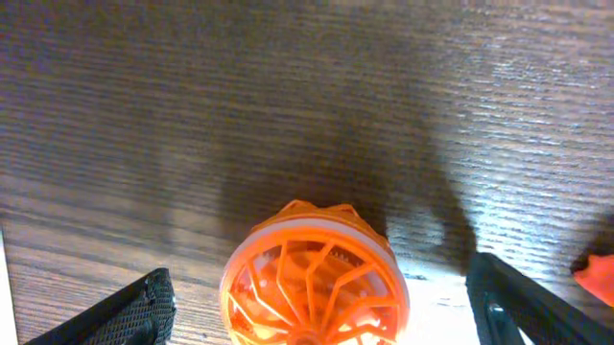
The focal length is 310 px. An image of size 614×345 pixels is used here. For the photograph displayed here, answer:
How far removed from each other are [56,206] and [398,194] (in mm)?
120

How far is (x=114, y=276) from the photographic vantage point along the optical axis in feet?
0.379

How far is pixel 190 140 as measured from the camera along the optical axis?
99 mm

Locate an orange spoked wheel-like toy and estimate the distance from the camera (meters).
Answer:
(312, 278), 0.077 meters

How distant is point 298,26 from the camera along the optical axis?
8.8cm

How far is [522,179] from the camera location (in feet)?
0.300

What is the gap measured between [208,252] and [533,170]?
0.349ft

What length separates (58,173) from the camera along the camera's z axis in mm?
108

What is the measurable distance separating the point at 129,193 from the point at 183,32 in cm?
5.6

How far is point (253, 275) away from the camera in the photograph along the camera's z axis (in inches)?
3.23

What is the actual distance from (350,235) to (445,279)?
4.5 centimetres

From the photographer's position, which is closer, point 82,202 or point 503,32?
point 503,32

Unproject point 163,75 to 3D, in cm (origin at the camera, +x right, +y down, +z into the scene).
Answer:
(-4.3, -3.0, 9.5)

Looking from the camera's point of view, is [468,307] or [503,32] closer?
[503,32]

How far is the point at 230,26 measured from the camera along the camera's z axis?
0.294 ft

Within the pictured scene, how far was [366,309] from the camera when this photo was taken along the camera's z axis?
0.079 m

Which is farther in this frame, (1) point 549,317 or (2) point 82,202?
(2) point 82,202

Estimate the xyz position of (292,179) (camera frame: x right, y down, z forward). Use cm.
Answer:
(-0.4, 0.3, 9.9)
